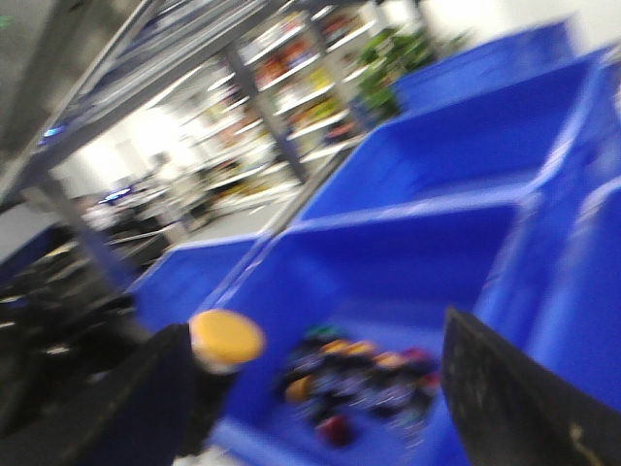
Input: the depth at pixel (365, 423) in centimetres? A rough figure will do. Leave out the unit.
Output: 58
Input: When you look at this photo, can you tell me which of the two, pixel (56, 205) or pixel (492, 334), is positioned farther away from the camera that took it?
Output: pixel (56, 205)
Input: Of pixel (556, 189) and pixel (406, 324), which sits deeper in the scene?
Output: pixel (406, 324)
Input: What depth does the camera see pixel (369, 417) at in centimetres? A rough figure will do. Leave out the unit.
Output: 58
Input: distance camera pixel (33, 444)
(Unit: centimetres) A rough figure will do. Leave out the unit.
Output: 7
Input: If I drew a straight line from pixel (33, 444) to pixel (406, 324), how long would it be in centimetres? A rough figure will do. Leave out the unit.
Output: 63
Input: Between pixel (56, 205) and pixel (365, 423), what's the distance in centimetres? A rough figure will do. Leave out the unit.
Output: 79
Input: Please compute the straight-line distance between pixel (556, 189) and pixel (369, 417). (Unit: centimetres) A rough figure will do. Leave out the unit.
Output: 33
